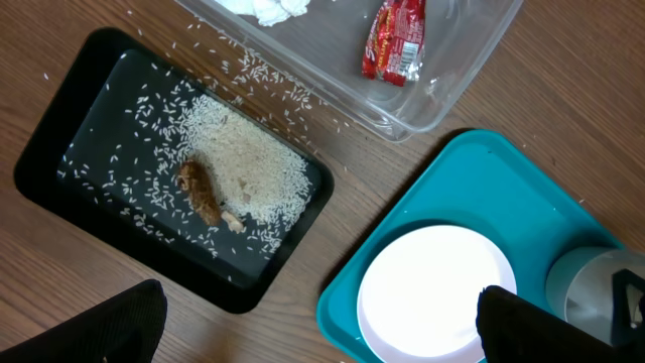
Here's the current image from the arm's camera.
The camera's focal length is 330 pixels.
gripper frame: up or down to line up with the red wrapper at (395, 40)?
up
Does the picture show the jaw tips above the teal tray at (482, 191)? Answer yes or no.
No
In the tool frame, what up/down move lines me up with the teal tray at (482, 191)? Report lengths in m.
down by 0.103
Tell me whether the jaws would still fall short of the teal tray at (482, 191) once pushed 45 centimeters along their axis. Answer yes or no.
No
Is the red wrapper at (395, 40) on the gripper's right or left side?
right
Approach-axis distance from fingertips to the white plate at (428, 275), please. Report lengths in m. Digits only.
0.229
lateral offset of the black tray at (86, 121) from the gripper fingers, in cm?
left by 25.0
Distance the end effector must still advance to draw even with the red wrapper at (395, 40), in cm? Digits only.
27.9
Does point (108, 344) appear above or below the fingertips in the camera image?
Below
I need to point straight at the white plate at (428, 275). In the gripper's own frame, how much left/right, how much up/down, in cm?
right by 12.4 and down by 19.7
